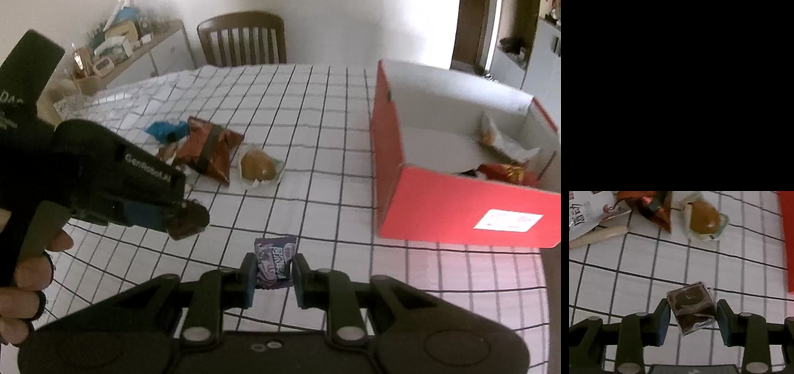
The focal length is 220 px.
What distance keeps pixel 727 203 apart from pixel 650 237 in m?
0.13

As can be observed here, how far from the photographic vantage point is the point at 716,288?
25.9 centimetres

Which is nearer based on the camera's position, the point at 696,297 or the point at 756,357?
the point at 756,357

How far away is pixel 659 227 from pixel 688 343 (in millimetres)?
137

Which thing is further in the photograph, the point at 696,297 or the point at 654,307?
the point at 654,307

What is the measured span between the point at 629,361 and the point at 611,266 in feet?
0.56

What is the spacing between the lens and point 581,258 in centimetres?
21.7

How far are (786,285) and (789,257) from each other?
4.3 centimetres

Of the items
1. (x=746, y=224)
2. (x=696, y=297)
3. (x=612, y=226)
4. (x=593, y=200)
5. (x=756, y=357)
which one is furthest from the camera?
(x=746, y=224)

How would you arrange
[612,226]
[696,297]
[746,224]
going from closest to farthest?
[696,297]
[612,226]
[746,224]

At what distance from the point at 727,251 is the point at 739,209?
0.07 meters

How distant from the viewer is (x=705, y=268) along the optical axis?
260 millimetres

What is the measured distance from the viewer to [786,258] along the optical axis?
306 millimetres

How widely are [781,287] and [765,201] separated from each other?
0.470ft

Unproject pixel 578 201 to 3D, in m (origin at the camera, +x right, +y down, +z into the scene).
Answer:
(-0.110, -0.081, 0.199)

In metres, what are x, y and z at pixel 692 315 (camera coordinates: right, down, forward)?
(0.007, 0.021, 0.140)

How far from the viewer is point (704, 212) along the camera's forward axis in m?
0.25

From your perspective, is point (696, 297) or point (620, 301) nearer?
point (696, 297)

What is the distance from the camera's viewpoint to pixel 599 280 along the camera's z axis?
0.718ft

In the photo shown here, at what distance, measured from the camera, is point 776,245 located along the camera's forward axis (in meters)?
0.31

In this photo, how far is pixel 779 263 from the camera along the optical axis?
0.982 ft

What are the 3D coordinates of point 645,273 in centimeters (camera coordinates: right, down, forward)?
(-3.9, -0.9, 23.7)

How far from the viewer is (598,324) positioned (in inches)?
3.59
